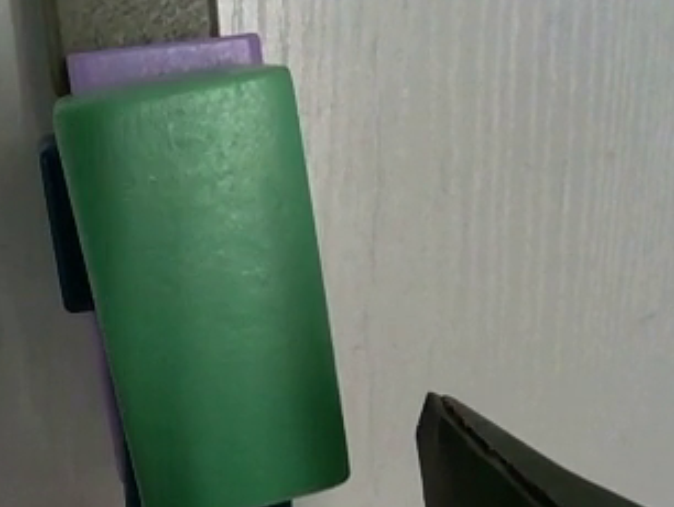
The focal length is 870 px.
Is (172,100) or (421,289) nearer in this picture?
(172,100)

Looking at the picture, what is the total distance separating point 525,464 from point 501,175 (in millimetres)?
102

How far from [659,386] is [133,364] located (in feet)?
0.539

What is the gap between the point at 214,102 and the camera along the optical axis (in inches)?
4.13

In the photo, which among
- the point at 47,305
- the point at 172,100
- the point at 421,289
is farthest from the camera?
the point at 421,289

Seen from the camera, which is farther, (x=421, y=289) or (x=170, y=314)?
(x=421, y=289)

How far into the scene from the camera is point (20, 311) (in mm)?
174

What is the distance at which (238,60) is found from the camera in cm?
13.6

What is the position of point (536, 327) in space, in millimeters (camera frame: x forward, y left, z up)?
(215, -48, -18)

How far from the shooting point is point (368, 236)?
0.644 feet

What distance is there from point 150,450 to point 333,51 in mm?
103

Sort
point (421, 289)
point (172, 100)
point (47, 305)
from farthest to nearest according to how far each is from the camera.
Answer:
1. point (421, 289)
2. point (47, 305)
3. point (172, 100)

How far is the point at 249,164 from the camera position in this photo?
107 millimetres

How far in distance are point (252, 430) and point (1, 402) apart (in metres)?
0.087

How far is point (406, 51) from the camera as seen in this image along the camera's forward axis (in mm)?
190

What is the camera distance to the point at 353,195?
193 millimetres

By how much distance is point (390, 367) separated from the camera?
0.205m

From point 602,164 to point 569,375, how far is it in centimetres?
5.2

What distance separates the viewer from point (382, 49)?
18.9 cm

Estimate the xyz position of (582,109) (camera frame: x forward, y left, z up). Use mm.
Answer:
(207, -55, 32)

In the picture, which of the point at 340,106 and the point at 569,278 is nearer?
the point at 340,106

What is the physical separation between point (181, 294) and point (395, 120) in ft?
0.317

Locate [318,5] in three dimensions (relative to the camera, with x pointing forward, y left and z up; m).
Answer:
(0.182, 0.004, 0.051)
